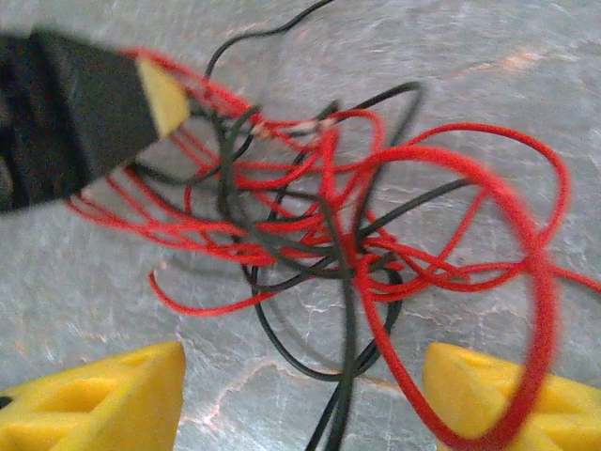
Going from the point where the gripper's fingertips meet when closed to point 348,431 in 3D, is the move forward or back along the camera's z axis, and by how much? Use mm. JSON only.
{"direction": "forward", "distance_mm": 64}

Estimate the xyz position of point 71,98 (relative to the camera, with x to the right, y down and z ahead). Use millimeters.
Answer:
(-87, -46, 136)

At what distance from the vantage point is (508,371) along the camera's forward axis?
7.4 centimetres

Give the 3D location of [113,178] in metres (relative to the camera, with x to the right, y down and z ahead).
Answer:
(-0.126, -0.029, 0.240)

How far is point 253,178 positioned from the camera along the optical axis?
0.209 metres

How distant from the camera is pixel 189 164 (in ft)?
0.743

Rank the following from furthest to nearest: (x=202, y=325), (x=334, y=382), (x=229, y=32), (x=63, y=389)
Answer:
(x=229, y=32) > (x=202, y=325) > (x=334, y=382) > (x=63, y=389)

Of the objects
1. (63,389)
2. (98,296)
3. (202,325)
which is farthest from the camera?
(98,296)

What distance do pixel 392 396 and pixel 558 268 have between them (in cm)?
8.8

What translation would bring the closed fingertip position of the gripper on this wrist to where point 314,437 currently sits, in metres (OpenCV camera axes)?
(0.004, 0.059, 0.066)

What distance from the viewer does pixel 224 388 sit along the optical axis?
0.587ft

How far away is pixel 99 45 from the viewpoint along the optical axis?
0.145m

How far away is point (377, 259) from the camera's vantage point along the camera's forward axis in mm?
162

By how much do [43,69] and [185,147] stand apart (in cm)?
9.8

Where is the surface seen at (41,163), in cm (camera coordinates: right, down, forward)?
(-9.7, -2.2, 13.4)

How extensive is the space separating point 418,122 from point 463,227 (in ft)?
0.197

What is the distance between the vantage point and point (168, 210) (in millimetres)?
205

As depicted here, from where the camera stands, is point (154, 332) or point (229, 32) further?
point (229, 32)

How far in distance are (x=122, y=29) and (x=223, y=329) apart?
0.251m

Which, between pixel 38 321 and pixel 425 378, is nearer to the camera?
pixel 425 378

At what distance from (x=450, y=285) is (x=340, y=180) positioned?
7.4 centimetres

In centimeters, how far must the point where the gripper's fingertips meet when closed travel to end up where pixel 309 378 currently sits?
8.4

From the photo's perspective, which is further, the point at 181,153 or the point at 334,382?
the point at 181,153

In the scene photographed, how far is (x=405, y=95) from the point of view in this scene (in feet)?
0.642

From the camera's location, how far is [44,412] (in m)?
0.061

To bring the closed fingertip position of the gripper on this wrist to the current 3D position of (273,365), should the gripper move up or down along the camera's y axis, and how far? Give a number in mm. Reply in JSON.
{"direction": "down", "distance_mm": 33}

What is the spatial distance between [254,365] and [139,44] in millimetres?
247
